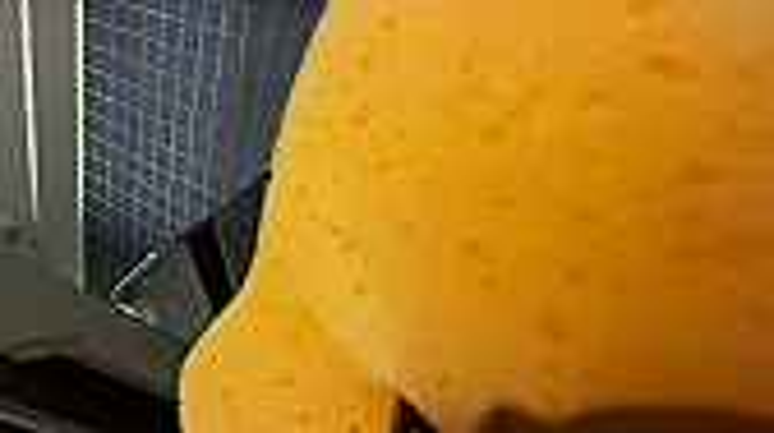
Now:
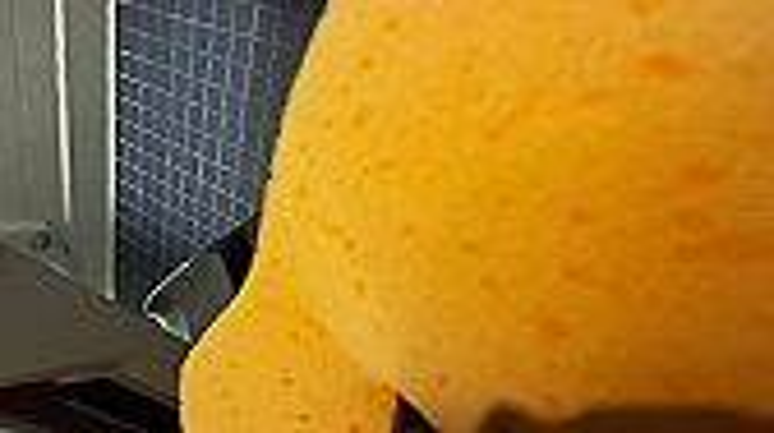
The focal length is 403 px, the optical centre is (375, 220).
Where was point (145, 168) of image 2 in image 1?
[116, 163]
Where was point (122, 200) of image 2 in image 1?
[93, 195]
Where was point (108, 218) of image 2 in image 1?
[77, 213]
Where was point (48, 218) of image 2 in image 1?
[15, 214]
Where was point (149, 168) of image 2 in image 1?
[121, 163]
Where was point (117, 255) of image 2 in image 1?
[87, 251]
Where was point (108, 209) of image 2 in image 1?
[77, 204]
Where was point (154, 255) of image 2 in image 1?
[126, 251]
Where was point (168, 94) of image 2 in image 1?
[141, 89]
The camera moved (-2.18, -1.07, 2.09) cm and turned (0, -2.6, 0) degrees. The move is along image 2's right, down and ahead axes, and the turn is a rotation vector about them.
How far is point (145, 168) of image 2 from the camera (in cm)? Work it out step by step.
Same point in image 1: (116, 163)
Lens distortion: small
Without the rotation = (116, 163) rotated by (0, 2.6, 0) degrees = (141, 165)
Disparity in x = 141 - 145 = -4 px, too small to triangulate
Estimated depth ~ 93.4 cm
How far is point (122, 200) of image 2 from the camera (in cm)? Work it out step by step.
Same point in image 1: (93, 195)
Lens distortion: small
Without the rotation = (93, 195) rotated by (0, 2.6, 0) degrees = (119, 196)
Disparity in y = 196 - 200 = -4 px, too small to triangulate
Estimated depth ~ 101.7 cm
